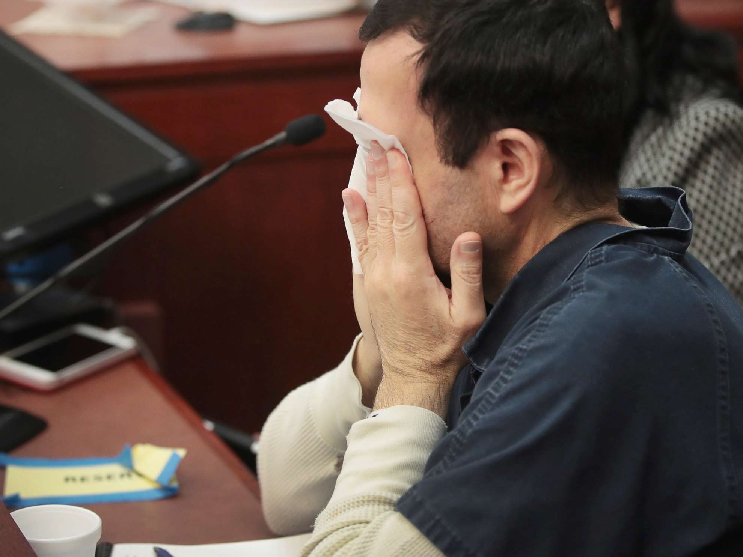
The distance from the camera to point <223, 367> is 1.83m.
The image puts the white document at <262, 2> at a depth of 2.04m.
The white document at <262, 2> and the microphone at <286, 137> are 0.73m apart.
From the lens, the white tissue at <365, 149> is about 1.15m away.
